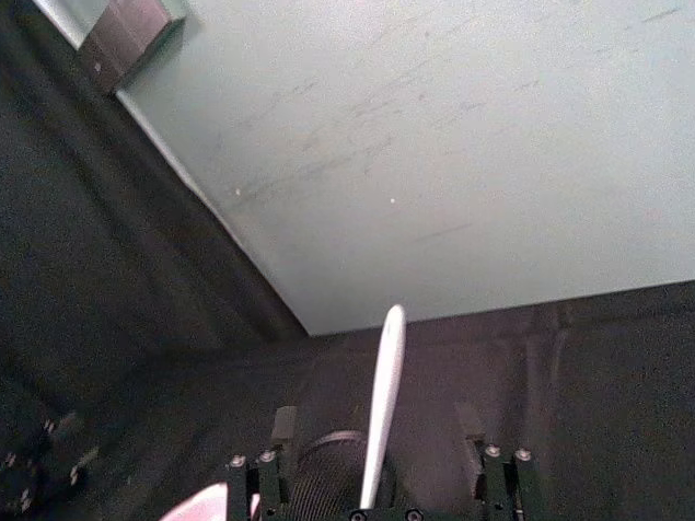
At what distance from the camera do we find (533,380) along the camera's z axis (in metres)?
0.351

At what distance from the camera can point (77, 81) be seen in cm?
84.7

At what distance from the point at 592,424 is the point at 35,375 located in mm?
946

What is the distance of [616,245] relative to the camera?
0.674 metres

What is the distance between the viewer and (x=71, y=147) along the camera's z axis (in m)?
0.861

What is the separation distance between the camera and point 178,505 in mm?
458

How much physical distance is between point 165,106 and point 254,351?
55.4cm

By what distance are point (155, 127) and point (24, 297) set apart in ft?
1.402

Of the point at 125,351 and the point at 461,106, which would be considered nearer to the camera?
the point at 461,106

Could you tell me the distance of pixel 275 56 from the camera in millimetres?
711

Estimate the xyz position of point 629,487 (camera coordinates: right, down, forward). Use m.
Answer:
(0.170, 0.137, 0.258)

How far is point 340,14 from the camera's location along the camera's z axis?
0.631 m

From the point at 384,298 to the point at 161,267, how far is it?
507 mm

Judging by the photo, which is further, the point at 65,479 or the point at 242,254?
the point at 242,254

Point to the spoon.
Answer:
(380, 408)

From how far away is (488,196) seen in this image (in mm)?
709

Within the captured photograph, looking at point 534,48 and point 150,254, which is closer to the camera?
point 534,48

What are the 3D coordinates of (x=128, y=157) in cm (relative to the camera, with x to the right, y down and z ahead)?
(-46.1, -21.8, 90.0)
